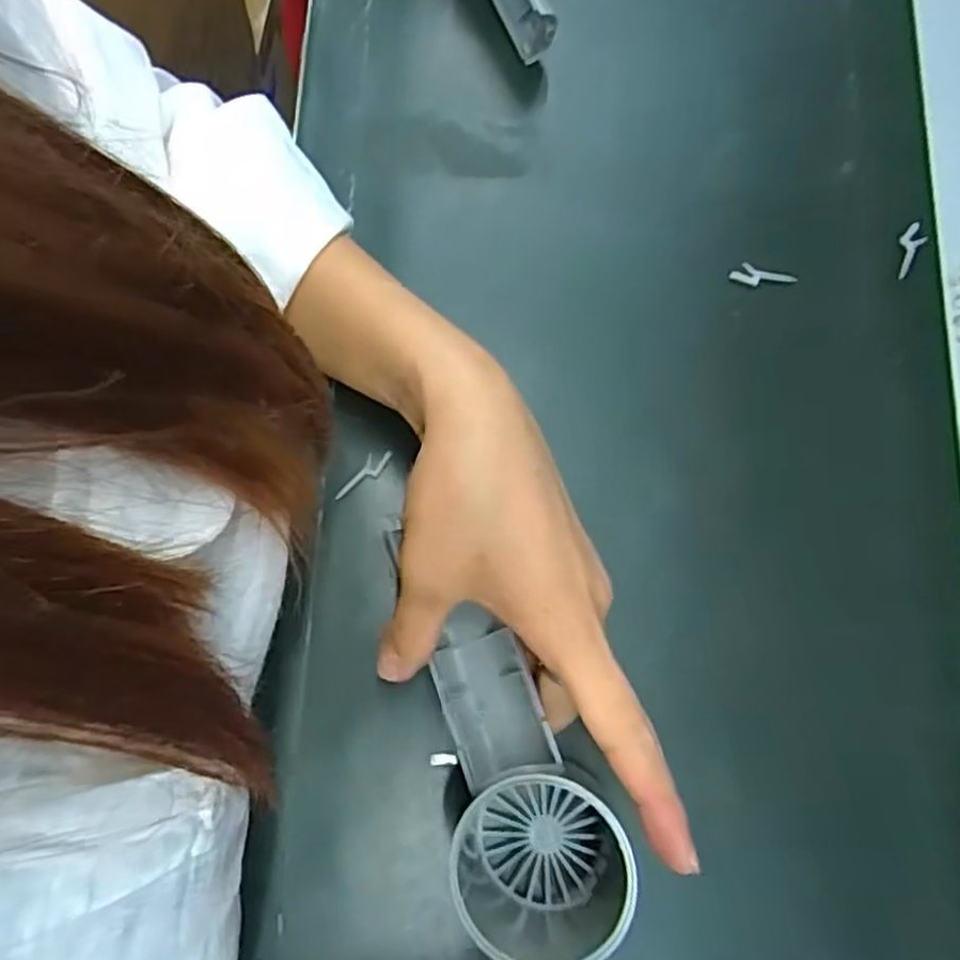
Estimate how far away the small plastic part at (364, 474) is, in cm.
31.2
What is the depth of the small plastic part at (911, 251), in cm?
33.6
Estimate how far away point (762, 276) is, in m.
0.333
